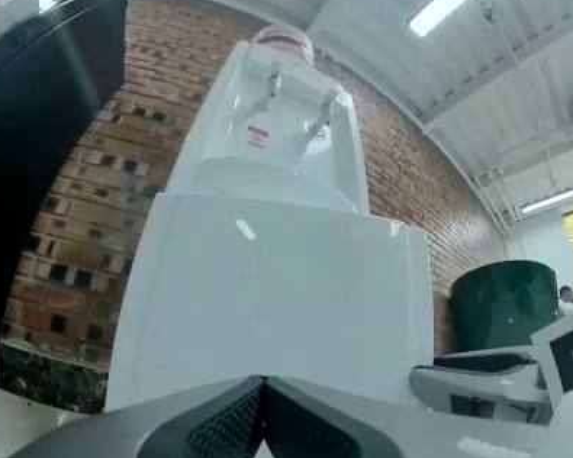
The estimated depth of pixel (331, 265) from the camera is 8 inches.
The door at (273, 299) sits 7 inches from the camera.
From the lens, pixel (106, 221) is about 19 inches away.
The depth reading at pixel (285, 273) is 7 inches.
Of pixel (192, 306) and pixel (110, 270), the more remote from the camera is pixel (110, 270).
